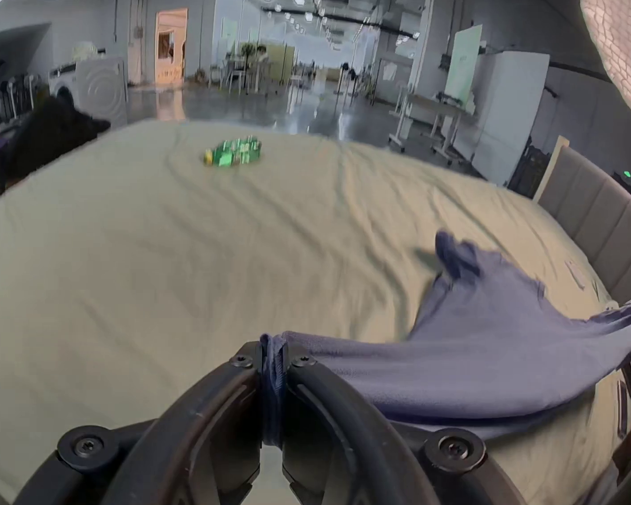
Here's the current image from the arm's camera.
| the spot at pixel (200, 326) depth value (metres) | 0.259 |
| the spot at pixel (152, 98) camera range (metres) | 3.514 |
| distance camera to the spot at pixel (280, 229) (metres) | 0.426 |
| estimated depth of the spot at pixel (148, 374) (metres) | 0.200 |
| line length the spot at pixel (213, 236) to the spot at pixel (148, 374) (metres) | 0.233 |
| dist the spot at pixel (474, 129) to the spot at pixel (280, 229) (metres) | 3.961 |
